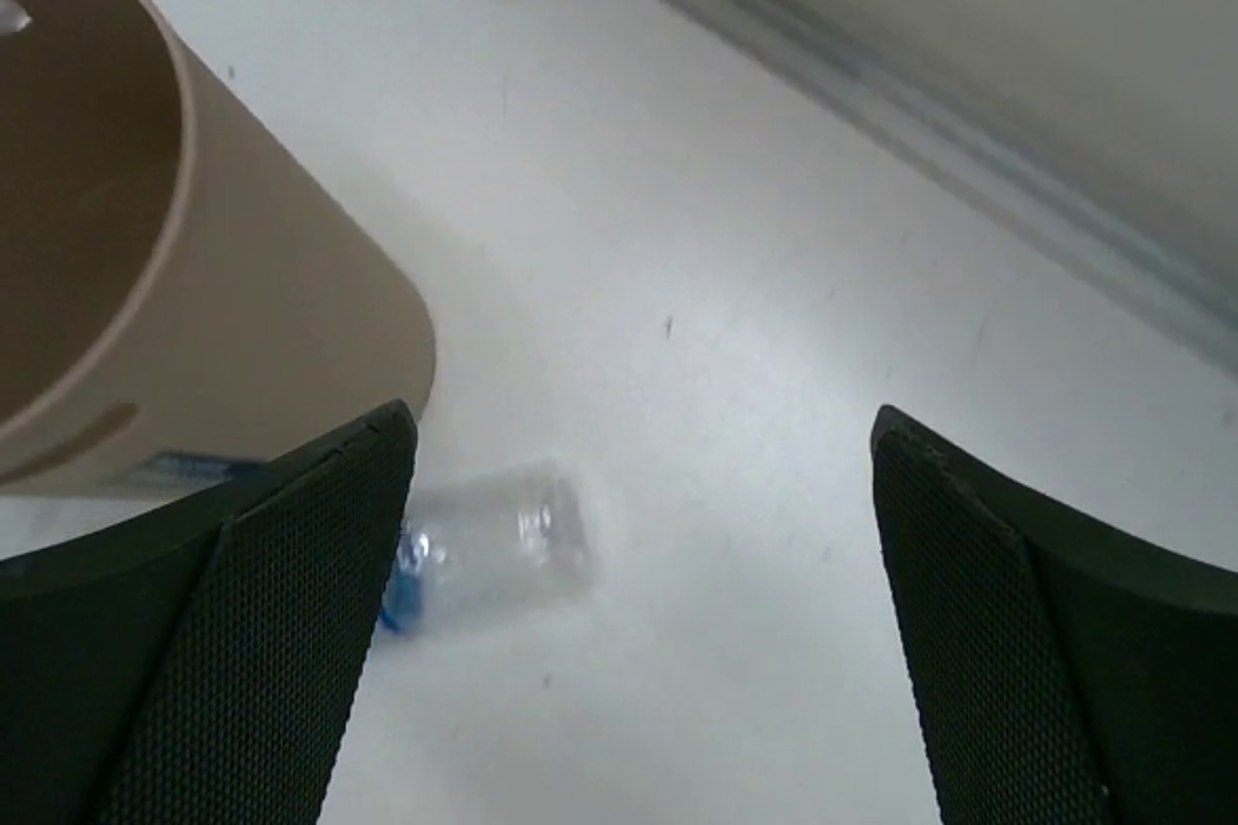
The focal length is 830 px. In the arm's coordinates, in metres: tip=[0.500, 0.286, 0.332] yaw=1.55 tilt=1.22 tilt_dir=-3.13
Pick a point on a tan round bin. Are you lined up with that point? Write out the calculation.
Tan round bin: at (203, 317)
Where the gripper would land if lowered straight down: (711, 552)
Offset right in the picture ≈ -0.156 m
Offset up in the picture ≈ 0.057 m
Picture right, in the arm's axes = (cos(yaw), sin(yaw)) = (cos(1.55), sin(1.55)) = (0.021, 1.000)
Picture up, in the arm's axes = (-sin(yaw), cos(yaw)) = (-1.000, 0.021)
Move = offset right * picture right + offset up * picture up = -0.156 * (0.021, 1.000) + 0.057 * (-1.000, 0.021) = (-0.060, -0.155) m
Goal = tip + move = (0.500, 0.286) + (-0.060, -0.155) = (0.440, 0.131) m
Length of the move = sqrt((-0.060)^2 + (-0.155)^2) = 0.166 m
Lined up (within 0.02 m)? 0.166 >= 0.02, so no
